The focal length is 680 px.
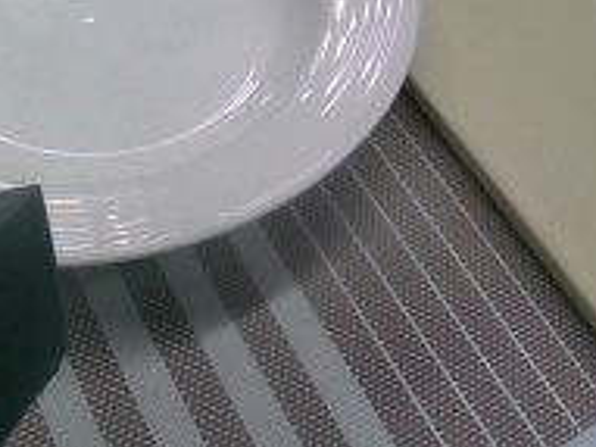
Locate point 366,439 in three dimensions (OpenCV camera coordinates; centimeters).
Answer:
(1.9, 6.0, 18.4)

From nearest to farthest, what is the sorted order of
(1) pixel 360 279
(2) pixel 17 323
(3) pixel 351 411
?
(2) pixel 17 323 → (3) pixel 351 411 → (1) pixel 360 279

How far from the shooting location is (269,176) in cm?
19.0

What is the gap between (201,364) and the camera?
0.634ft

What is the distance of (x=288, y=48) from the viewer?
238 mm

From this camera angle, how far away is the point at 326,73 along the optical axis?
21.5 cm

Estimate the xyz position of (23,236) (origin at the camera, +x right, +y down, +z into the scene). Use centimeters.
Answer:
(-3.1, 0.2, 8.1)

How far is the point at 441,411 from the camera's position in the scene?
7.45 inches

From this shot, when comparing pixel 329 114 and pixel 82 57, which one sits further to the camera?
pixel 82 57

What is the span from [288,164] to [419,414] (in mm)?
80

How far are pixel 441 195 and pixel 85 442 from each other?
0.134 metres

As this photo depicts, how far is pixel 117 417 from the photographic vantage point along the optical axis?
184 mm

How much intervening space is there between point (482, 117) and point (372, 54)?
0.176ft

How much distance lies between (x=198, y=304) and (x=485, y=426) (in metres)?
0.091

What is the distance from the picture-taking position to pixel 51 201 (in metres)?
0.186

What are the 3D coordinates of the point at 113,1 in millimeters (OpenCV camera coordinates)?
(-65, -79, 256)

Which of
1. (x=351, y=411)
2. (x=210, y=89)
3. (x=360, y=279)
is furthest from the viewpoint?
(x=210, y=89)

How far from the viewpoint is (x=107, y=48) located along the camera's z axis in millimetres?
245

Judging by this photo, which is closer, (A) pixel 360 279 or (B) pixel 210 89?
(A) pixel 360 279

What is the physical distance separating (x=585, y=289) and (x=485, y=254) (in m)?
0.033

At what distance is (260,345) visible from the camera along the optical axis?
0.197 metres

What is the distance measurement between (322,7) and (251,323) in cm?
11.0

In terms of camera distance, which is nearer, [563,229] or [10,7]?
[563,229]
